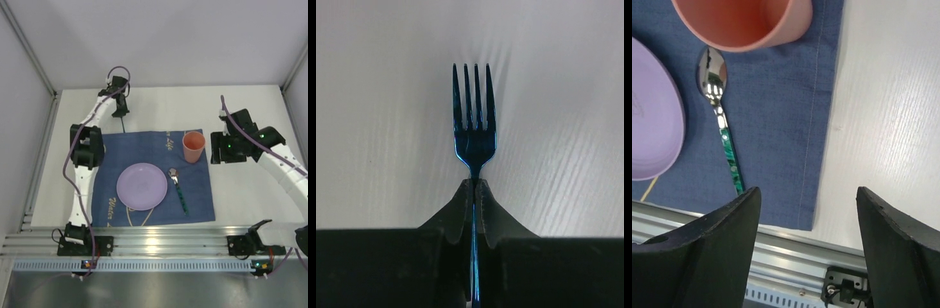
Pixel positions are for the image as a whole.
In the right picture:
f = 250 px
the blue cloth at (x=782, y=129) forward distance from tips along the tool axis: 15 cm.
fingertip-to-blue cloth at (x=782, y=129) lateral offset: 4 cm left.
